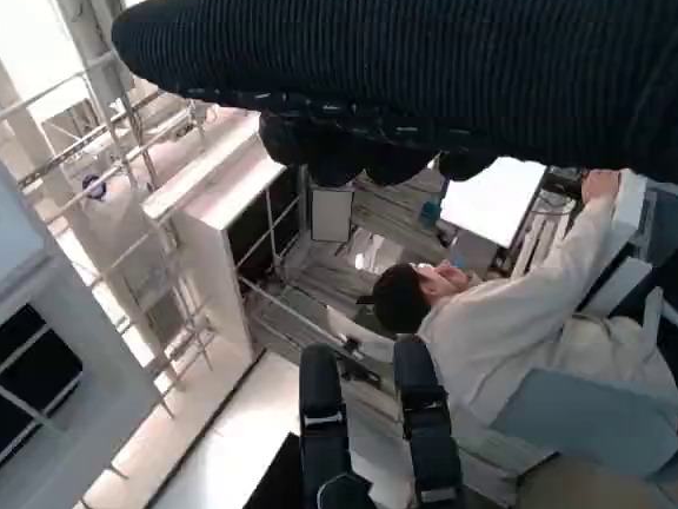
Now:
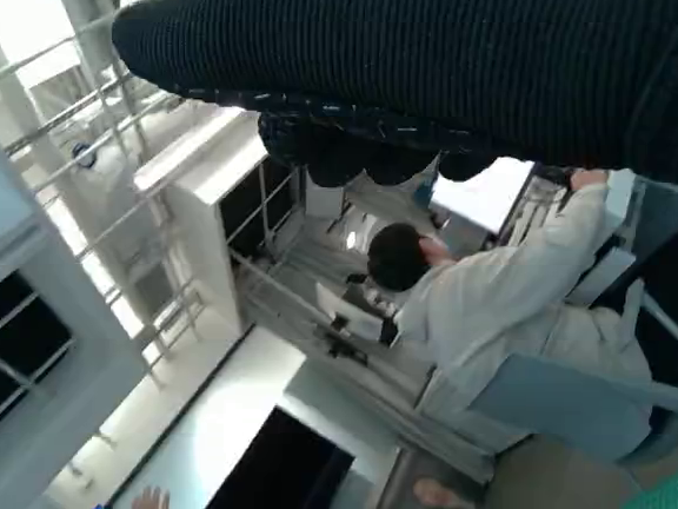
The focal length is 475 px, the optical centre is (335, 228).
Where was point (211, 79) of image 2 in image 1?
on the gripper
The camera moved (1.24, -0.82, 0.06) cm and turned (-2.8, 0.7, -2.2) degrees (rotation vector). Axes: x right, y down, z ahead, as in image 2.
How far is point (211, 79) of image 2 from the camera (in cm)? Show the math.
In image 1: it moves with the camera, so can't triangulate
Depth ~ 8.4 cm
